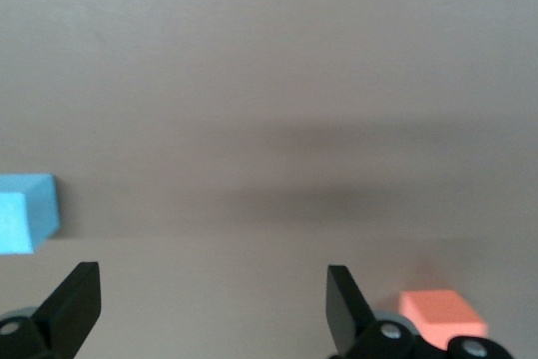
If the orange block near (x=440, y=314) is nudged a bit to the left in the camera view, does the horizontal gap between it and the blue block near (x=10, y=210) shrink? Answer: Yes
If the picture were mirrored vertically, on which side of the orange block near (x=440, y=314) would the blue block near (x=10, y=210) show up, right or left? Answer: Left
